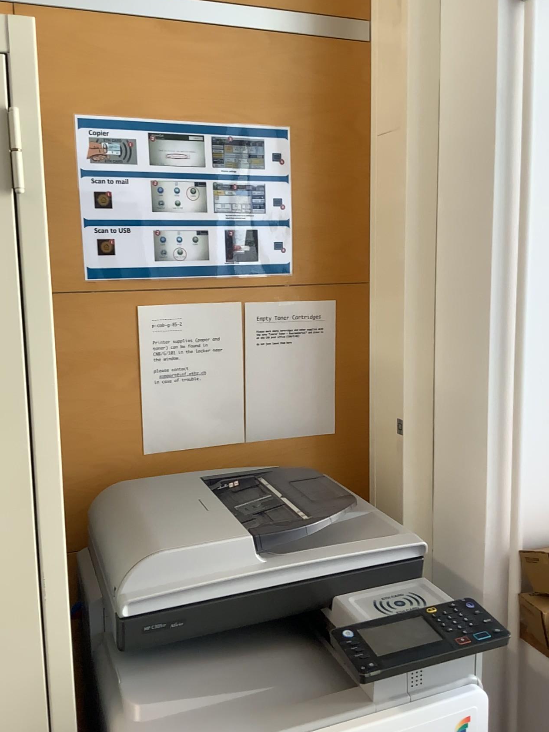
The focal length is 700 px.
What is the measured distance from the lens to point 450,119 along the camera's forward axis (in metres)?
1.22

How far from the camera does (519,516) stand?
127cm

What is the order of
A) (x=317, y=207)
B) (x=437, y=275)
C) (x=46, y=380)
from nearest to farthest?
(x=46, y=380)
(x=437, y=275)
(x=317, y=207)

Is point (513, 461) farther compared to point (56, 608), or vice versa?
point (513, 461)

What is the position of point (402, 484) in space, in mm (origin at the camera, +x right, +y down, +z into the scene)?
(252, 234, 1380)

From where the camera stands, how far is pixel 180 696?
93 cm

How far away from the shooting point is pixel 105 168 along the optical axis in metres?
1.28

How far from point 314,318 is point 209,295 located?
0.78 ft

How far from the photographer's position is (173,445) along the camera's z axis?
55.6 inches

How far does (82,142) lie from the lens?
1.25m

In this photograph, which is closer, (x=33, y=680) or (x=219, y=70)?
(x=33, y=680)

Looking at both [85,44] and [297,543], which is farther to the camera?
[85,44]

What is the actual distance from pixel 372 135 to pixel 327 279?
12.7 inches

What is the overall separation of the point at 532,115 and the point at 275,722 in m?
1.00

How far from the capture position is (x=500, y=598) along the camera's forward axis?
1264 millimetres

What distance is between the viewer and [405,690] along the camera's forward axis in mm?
942

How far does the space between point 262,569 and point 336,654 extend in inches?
6.4

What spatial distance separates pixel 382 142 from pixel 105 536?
848mm

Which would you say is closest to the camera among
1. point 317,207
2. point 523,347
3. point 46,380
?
point 46,380

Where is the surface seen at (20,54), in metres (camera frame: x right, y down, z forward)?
(-0.27, -0.34, 0.74)

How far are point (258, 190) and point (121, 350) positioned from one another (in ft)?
1.38

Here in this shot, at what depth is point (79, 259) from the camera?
4.20 feet

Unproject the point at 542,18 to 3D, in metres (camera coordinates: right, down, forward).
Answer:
(0.44, -0.58, 1.13)
